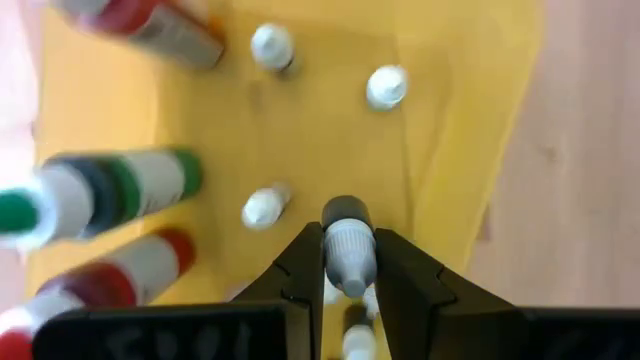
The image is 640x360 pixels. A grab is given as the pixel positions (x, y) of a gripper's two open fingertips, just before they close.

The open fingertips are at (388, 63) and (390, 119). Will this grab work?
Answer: Yes

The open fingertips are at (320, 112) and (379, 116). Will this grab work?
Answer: No

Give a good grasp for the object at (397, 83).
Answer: [[352, 69], [414, 114]]

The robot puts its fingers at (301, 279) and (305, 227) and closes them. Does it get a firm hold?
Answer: No

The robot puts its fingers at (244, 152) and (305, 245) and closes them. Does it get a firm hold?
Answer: Yes

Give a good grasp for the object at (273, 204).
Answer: [[252, 173], [297, 225]]

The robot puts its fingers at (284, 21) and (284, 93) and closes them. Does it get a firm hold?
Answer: Yes

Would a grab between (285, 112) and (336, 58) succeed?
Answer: No

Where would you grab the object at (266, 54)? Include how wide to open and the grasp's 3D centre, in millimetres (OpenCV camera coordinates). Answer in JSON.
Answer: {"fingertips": [[258, 84], [307, 30]], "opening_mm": 39, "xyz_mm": [-21, -66, 171]}

